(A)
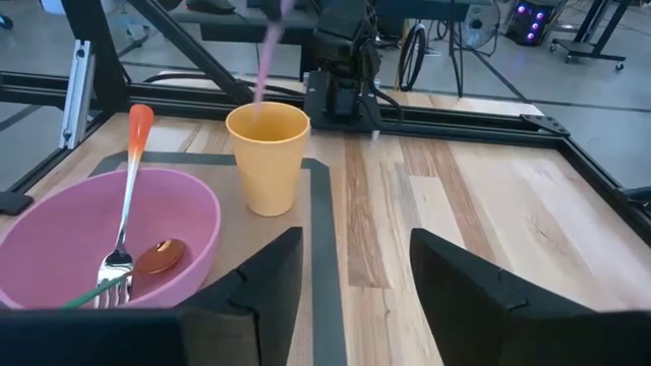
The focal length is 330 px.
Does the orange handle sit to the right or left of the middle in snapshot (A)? left
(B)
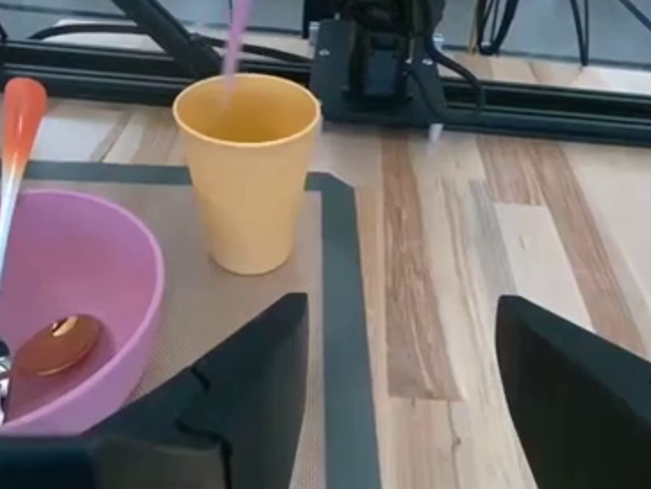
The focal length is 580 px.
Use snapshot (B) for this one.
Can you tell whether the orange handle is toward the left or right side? left
